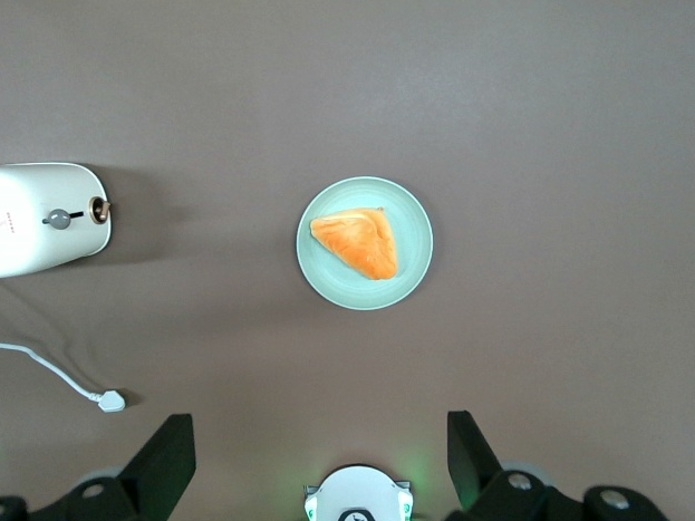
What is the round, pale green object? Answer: The round, pale green object is a plate.
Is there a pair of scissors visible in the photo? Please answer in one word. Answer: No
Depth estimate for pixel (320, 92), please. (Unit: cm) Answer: roughly 60.2 cm
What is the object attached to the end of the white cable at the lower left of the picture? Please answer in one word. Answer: Plug
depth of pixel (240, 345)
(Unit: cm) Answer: roughly 69.3 cm
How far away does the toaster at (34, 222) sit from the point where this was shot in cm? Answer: roughly 49.4 cm
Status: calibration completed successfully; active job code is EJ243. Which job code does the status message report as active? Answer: Job code EJ243
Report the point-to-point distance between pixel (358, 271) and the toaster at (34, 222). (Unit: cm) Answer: roughly 41.4 cm
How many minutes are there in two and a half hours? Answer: 150 minutes
